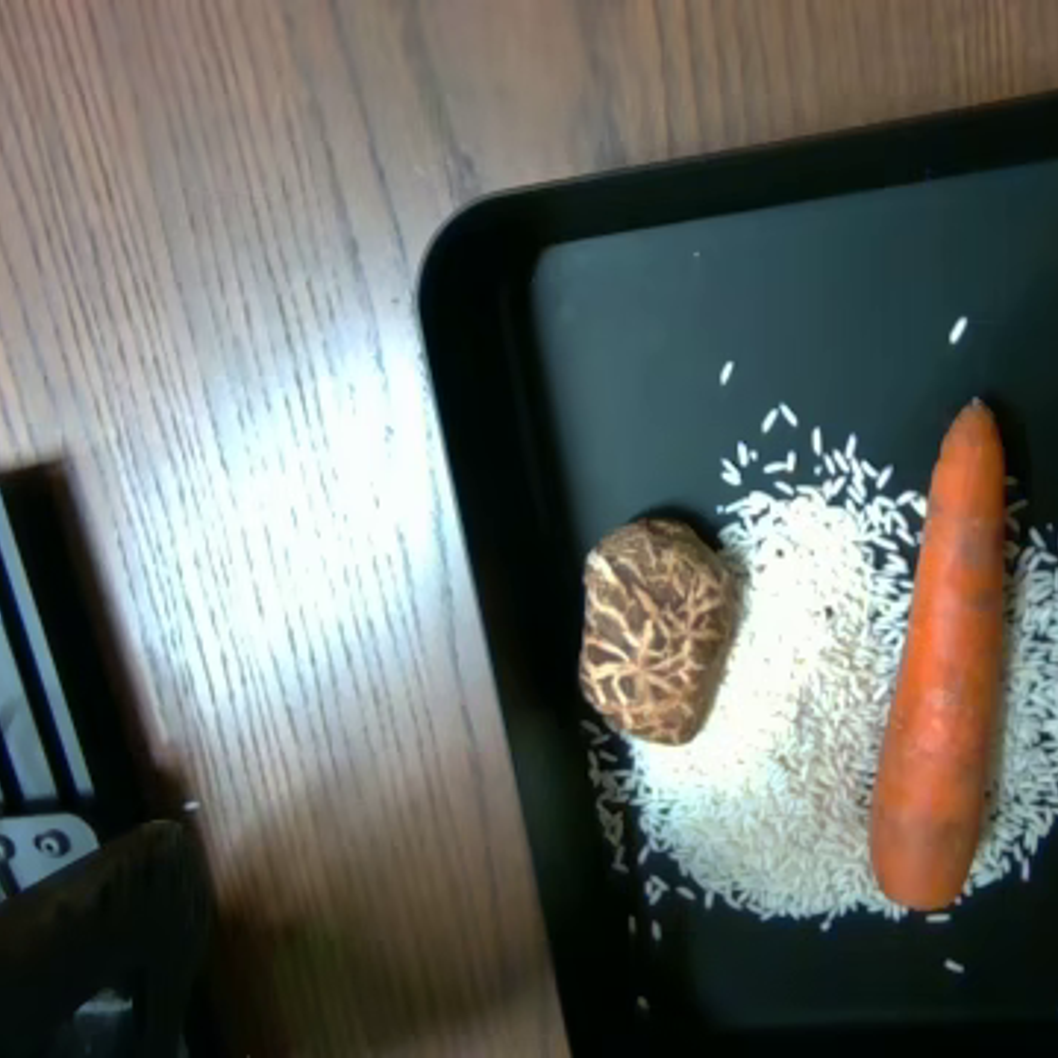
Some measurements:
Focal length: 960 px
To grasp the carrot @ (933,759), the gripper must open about 0.024 metres.
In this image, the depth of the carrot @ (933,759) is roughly 0.249 metres.
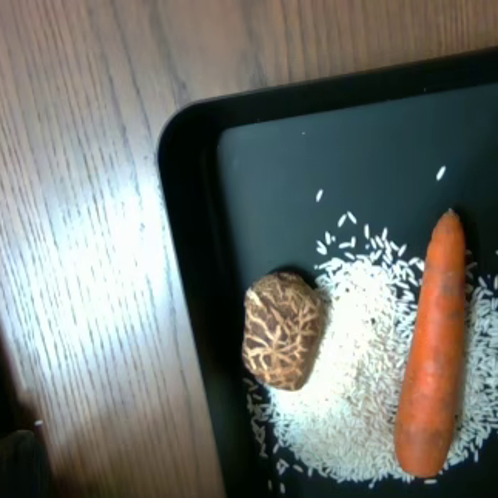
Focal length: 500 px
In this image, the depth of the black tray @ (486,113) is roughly 0.237 metres.
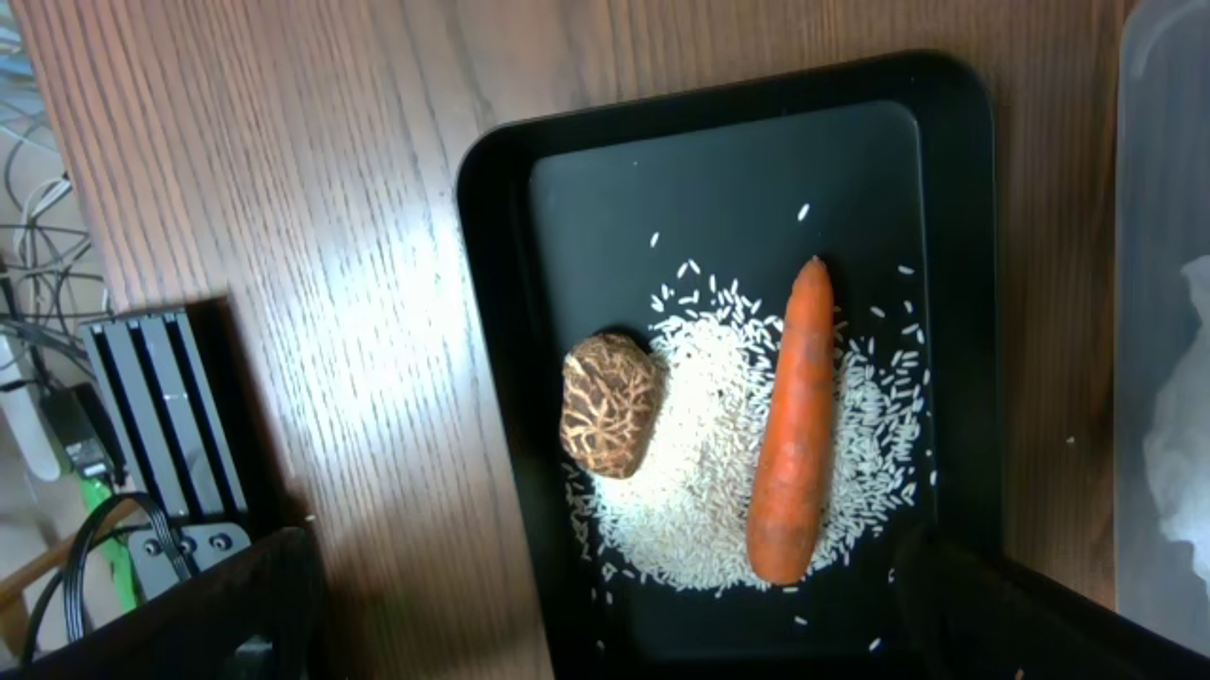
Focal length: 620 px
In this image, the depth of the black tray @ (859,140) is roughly 0.237 metres.
